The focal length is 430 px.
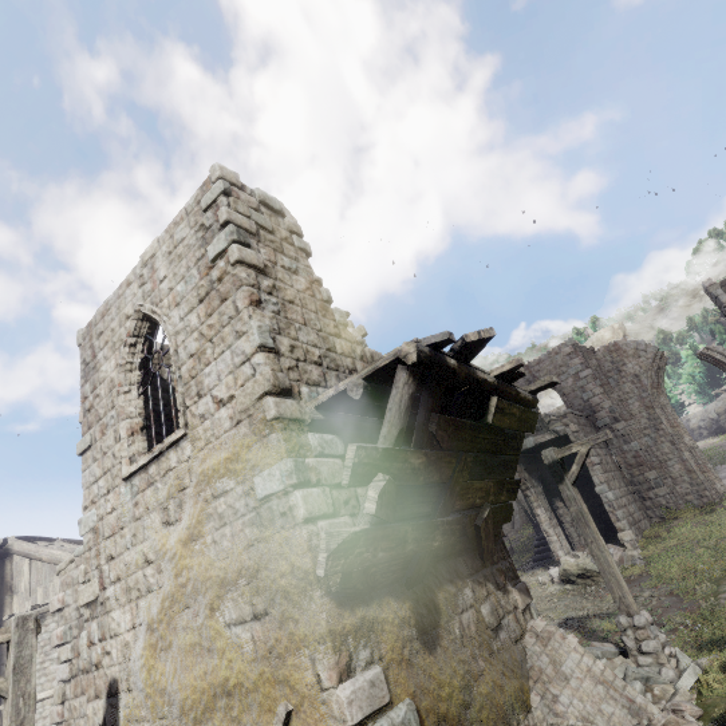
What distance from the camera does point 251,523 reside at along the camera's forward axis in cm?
558

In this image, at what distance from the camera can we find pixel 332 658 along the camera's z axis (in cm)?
452

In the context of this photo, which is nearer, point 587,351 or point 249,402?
point 249,402

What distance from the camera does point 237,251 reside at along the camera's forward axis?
694 cm

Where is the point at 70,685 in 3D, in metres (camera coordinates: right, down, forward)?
(-7.22, 7.94, 10.13)

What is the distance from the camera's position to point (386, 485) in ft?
15.7

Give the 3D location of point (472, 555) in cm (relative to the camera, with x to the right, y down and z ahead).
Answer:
(199, 355, 793)

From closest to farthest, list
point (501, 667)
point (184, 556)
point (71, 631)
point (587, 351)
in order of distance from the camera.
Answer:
point (184, 556) → point (501, 667) → point (71, 631) → point (587, 351)

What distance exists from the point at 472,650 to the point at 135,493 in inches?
241

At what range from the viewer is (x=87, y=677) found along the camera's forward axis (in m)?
7.31

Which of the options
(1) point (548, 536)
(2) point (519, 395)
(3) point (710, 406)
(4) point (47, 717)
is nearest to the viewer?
(2) point (519, 395)

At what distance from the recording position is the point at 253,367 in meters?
6.16

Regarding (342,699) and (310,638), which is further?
(310,638)

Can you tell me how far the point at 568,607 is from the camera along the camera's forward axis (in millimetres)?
15136

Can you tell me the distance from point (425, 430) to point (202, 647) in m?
4.23

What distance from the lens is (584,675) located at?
24.5ft

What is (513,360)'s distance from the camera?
7137 millimetres

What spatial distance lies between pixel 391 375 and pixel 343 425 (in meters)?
1.24

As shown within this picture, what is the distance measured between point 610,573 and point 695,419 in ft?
226

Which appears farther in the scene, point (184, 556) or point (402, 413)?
point (184, 556)

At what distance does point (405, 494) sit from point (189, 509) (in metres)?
3.34

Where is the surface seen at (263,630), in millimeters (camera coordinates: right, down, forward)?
(-1223, 3251, 5111)

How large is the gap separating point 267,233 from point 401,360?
416cm
